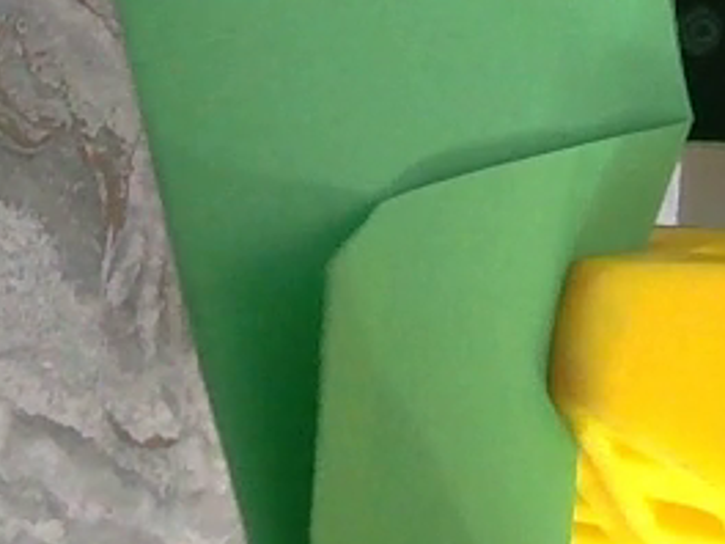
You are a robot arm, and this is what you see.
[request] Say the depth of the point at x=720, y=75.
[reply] 18.5 centimetres
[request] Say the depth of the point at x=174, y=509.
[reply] 37.3 centimetres
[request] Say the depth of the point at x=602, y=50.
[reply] 11.8 centimetres
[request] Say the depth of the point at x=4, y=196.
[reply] 29.8 centimetres
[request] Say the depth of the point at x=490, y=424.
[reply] 9.3 centimetres
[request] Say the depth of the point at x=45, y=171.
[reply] 31.3 centimetres
